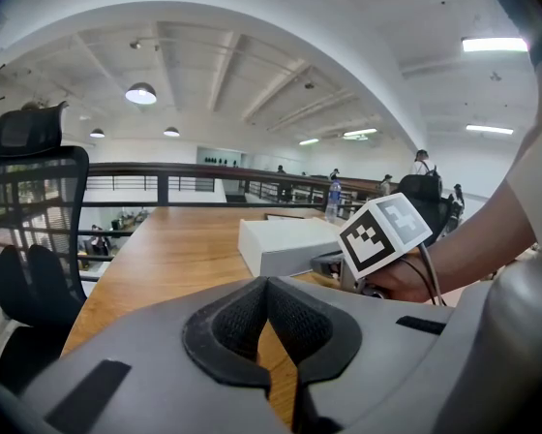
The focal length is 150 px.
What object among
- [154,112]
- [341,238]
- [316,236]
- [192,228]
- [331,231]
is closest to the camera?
[341,238]

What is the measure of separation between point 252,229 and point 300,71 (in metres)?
3.69

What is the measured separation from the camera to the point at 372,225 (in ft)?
0.46

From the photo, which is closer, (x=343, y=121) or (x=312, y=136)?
(x=343, y=121)

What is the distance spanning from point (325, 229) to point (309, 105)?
4.95 metres

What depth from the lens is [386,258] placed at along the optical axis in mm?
122

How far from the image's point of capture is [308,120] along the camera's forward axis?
4.75m

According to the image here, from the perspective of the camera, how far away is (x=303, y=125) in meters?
5.21

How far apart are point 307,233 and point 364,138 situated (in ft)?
18.31

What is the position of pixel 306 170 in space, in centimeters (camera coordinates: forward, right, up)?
(618.5, 157.7, 206.1)

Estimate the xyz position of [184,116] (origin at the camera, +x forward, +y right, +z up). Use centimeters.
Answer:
(428.0, -327.2, 377.3)

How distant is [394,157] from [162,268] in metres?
6.21

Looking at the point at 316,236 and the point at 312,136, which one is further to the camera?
the point at 312,136

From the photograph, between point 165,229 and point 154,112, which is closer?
point 165,229

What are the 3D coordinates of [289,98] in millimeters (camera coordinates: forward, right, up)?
(3604, 611, 3556)

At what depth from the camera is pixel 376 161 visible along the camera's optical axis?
450.4cm

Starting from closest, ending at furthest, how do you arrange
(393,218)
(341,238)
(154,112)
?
1. (393,218)
2. (341,238)
3. (154,112)

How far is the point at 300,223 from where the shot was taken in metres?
0.40

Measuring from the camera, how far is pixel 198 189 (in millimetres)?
5459

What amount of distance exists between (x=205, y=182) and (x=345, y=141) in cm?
594.1

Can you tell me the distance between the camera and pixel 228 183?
603.7cm

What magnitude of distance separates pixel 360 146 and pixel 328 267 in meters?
6.36

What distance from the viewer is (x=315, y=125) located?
16.474 feet
